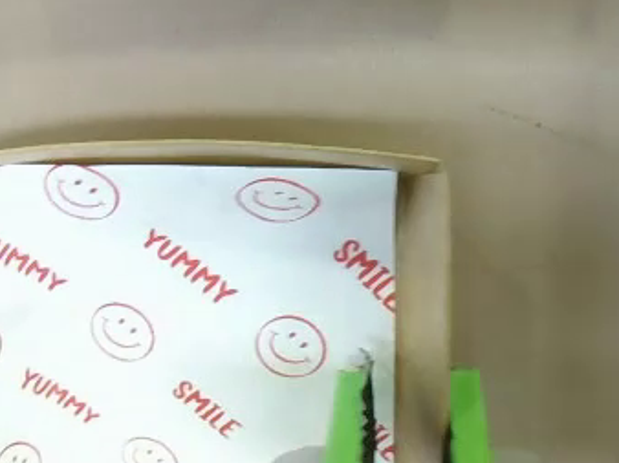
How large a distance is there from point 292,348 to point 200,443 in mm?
43

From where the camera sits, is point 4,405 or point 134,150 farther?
point 4,405

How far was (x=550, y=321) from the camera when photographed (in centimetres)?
15.2

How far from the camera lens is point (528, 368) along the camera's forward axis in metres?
0.157

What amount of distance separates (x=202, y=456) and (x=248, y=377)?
32mm

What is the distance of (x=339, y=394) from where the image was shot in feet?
0.474

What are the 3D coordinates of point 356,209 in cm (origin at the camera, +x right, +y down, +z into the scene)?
(1.0, -0.5, 14.4)

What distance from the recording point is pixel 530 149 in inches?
5.57

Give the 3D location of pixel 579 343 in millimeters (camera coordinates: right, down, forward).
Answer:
(66, 28, 152)

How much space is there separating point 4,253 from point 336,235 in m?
0.079

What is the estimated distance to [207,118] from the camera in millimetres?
153

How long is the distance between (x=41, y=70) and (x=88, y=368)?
0.257 feet

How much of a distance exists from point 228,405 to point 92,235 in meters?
0.057

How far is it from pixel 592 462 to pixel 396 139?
0.336 ft

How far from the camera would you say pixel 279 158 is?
0.140 m

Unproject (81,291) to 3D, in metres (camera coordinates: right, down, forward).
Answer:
(-0.057, 0.015, 0.159)

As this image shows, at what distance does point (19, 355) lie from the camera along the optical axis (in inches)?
6.42

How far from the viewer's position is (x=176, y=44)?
0.491 ft

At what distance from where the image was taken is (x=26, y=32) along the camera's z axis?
0.511 ft

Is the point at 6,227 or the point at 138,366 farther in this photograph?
the point at 138,366
